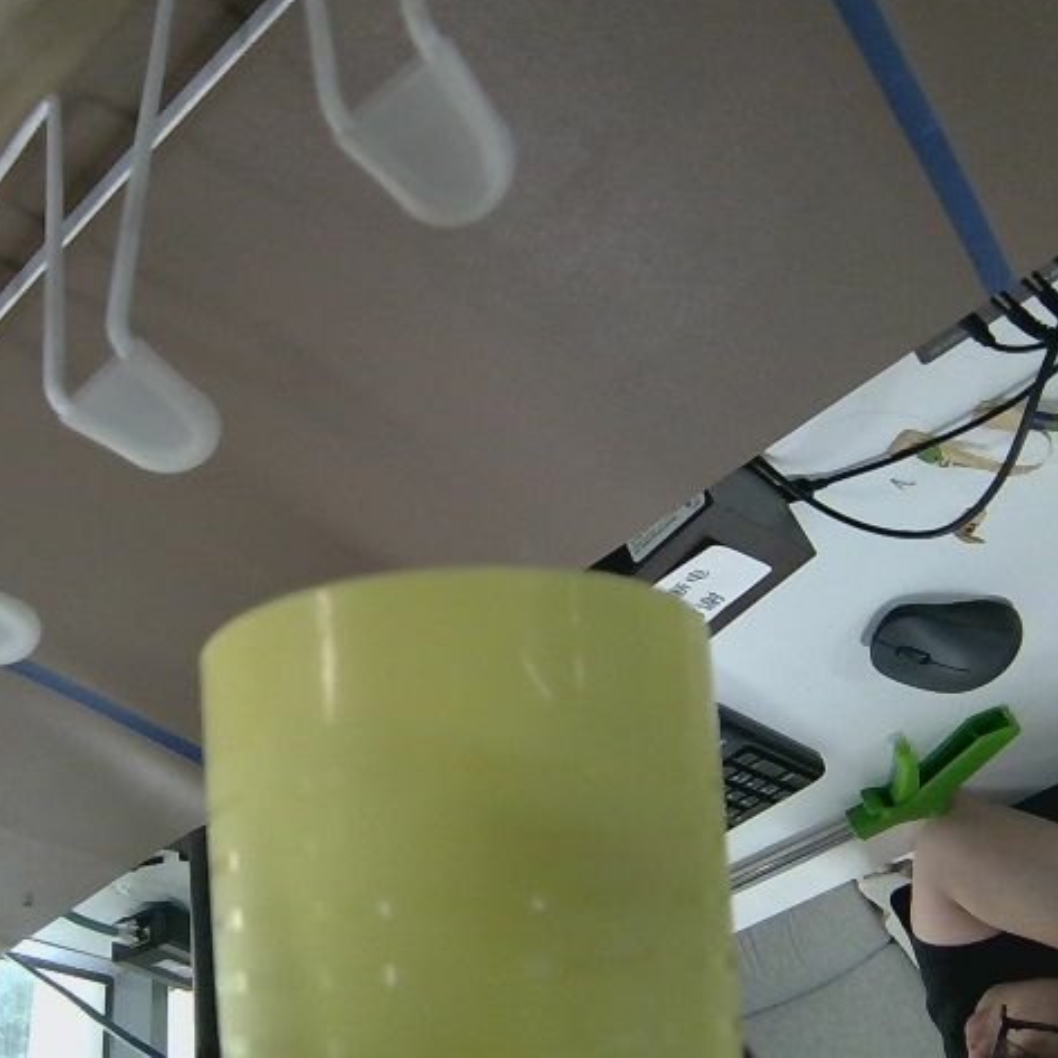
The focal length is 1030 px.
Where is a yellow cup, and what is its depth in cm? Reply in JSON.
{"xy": [461, 761], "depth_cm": 10.1}
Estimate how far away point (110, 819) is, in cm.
55.0
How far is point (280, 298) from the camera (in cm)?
34.3
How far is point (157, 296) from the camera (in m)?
0.336
